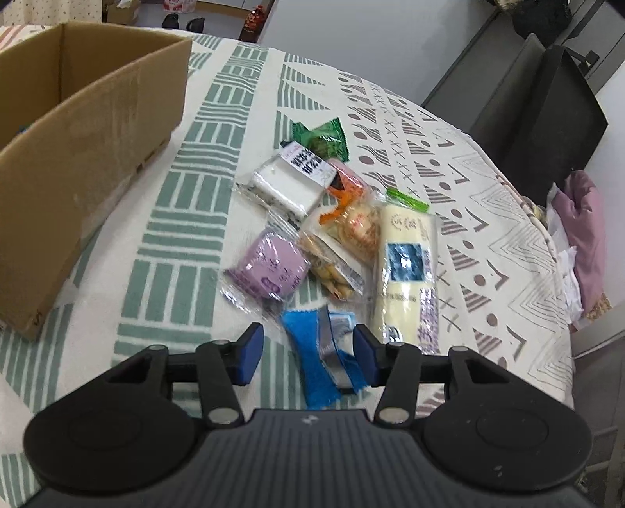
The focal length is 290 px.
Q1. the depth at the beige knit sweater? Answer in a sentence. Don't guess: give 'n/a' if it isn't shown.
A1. n/a

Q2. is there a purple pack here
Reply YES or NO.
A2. YES

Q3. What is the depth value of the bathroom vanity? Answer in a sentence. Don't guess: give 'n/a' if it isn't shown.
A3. n/a

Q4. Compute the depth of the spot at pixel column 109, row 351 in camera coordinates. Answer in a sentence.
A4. Its depth is about 12.2 centimeters.

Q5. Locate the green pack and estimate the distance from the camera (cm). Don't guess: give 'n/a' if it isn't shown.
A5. column 324, row 136, 25.7 centimeters

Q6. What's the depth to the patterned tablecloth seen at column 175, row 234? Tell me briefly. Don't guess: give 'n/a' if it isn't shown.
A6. Looks like 17.6 centimeters.

